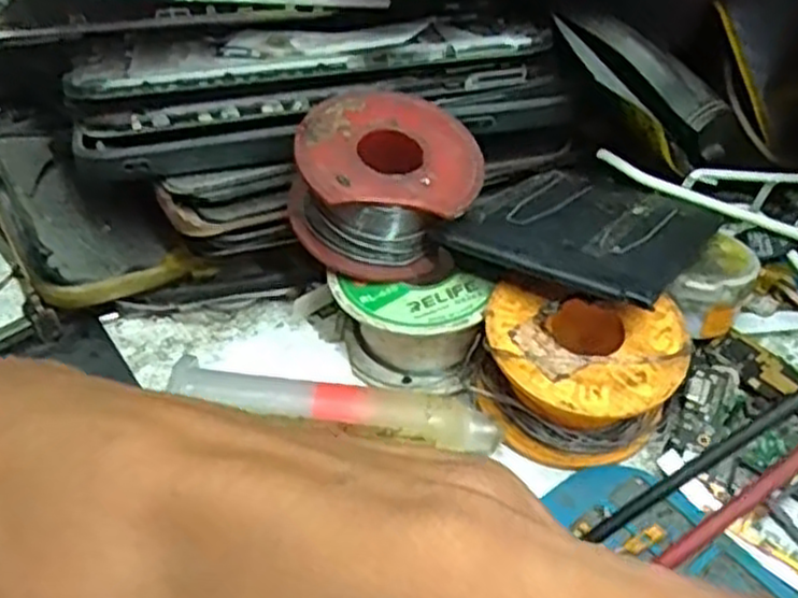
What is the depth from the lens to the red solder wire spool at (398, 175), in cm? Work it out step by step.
Opposite edges: (290, 187), (482, 187)
True size across the view ~ 5.5 cm
Size in the image = 482 - 290 = 192 px
Focal length ~ 820 px
Depth = focal length * true size / size in the image = 820 * 5.5 / 192 = 23.5 cm
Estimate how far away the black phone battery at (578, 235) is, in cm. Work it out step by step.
Opposite edges: (435, 235), (720, 217)
True size across the view ~ 8.5 cm
Size in the image = sqrt((720 - 435)**2 + (235 - 217)**2) = 286 px
Depth = focal length * true size / size in the image = 820 * 8.5 / 286 = 24.4 cm
